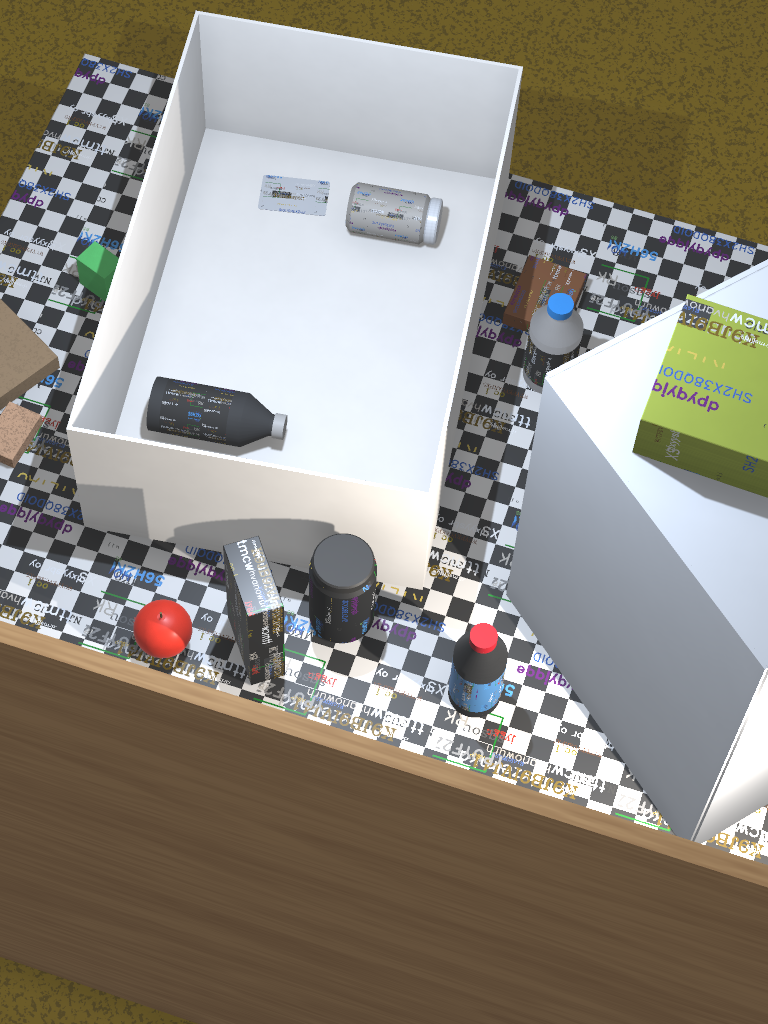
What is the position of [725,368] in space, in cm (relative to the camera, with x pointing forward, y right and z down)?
(205.9, 31.9, -13.4)

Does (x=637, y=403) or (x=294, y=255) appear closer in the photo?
(x=637, y=403)

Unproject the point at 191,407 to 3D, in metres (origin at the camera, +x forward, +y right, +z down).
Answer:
(2.563, -0.224, -0.122)

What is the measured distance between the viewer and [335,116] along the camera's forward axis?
2.766m

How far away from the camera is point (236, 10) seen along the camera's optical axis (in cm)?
378.6

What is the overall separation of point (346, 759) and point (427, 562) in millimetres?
582

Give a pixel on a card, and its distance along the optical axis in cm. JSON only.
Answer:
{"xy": [294, 195], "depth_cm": 279.0}

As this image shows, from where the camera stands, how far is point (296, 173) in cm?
280.7

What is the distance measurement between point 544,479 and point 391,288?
1.831 ft

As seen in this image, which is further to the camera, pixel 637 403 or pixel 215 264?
pixel 215 264

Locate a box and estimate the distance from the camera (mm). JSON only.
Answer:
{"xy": [255, 609], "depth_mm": 2317}

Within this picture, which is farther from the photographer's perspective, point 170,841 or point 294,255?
point 294,255

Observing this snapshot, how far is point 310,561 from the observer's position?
7.907ft

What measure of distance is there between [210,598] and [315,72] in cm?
67.3

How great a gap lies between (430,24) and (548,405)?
179.8cm

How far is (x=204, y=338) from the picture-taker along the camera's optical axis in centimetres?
268.3

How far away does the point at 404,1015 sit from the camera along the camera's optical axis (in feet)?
8.516

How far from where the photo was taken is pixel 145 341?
2678 mm

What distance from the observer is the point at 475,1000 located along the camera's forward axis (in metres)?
2.457
